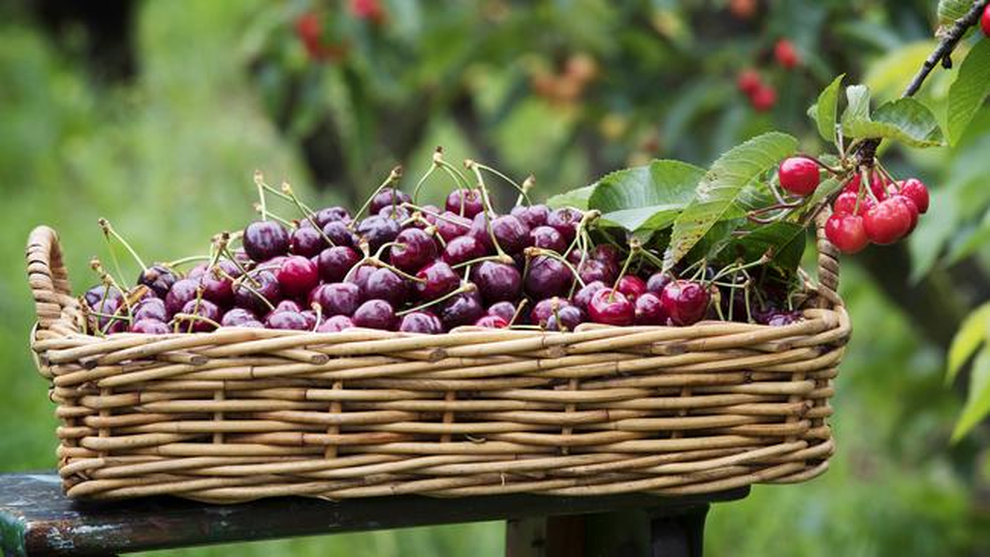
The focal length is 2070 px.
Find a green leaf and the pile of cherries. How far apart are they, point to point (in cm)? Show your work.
Green leaf: pixel (725, 190), depth: about 110.2 cm
Pile of cherries: pixel (413, 277), depth: about 111.4 cm
Offset in the image plane: about 17.3 cm
Depth offset = 111.4 - 110.2 = 1.2 cm
Total distance = sqrt(offset in the image plane^2 + depth offset^2) = sqrt(17.3^2 + 1.2^2) = 17.3 cm
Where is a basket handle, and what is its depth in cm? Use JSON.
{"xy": [51, 283], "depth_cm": 111.9}
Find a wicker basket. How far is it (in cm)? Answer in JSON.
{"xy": [436, 404], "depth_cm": 106.3}
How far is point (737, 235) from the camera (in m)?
1.146
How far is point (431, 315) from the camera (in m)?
1.095
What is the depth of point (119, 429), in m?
1.063
